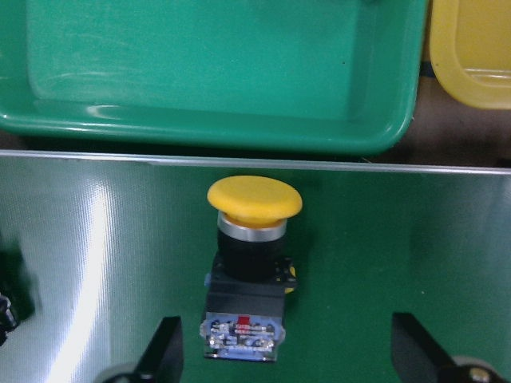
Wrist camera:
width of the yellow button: 3.9cm.
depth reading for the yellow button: 15.0cm.
